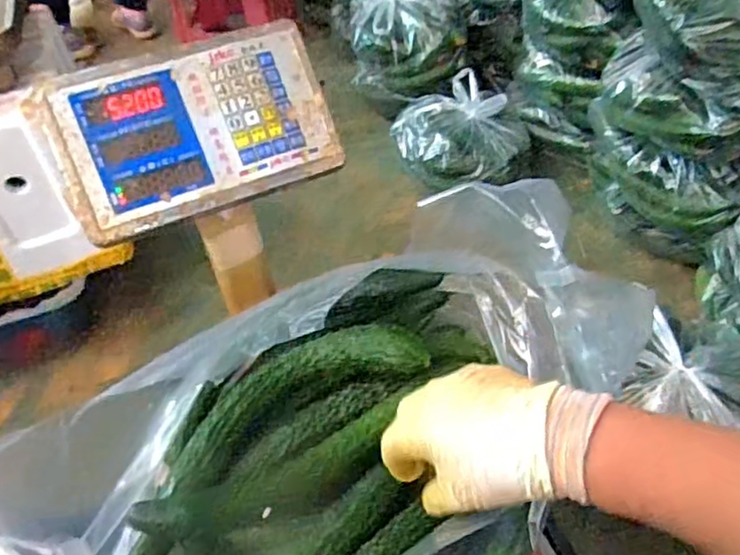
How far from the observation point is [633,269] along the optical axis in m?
1.193

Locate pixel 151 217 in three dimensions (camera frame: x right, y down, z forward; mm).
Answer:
(-192, -53, 574)

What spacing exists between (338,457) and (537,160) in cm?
117.7

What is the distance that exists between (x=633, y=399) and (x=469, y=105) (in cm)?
71.4

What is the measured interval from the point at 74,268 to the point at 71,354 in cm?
17.1

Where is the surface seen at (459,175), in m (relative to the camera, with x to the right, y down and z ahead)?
(0.186, -0.210, 1.307)

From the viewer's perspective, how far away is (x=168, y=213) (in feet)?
1.894

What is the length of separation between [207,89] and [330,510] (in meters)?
0.379

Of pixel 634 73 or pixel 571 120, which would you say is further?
pixel 571 120

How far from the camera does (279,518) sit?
0.459m

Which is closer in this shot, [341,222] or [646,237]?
[646,237]

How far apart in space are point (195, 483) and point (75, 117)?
1.067ft

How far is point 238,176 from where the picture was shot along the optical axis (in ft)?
1.919

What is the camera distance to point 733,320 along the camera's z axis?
96.7cm

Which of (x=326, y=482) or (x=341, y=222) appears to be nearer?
(x=326, y=482)

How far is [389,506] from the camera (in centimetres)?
44.9

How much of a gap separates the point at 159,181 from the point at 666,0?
0.746 meters

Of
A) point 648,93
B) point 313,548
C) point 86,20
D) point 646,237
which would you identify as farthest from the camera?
point 86,20

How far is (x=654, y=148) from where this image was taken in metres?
1.044

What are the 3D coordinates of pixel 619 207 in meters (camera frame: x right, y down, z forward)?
(0.477, -0.134, 1.190)

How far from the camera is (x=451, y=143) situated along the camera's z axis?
1310 millimetres

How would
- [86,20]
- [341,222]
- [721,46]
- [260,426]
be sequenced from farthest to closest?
1. [86,20]
2. [341,222]
3. [721,46]
4. [260,426]

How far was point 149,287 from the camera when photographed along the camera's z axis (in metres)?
1.228
